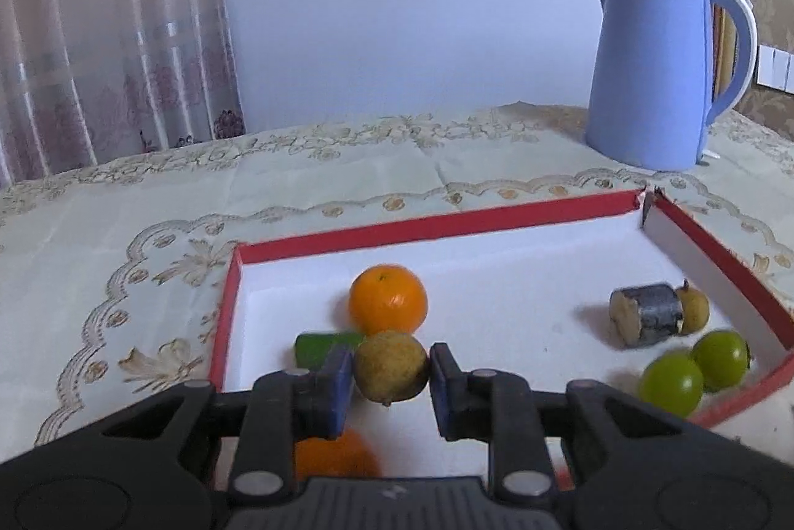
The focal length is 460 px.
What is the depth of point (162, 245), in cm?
35.7
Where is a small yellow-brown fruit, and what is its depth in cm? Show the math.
Pixel: (391, 368)
Endpoints: (379, 332), (401, 400)
Apparent span = sqrt((401 - 379)**2 + (400 - 332)**2) = 71 px
Real span ~ 2.3 cm
Depth = focal length * real span / apparent span = 460 * 2.3 / 71 = 14.9 cm
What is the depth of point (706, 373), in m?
0.19
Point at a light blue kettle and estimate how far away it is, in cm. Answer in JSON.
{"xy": [654, 107], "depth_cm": 43.0}
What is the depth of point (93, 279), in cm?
31.8
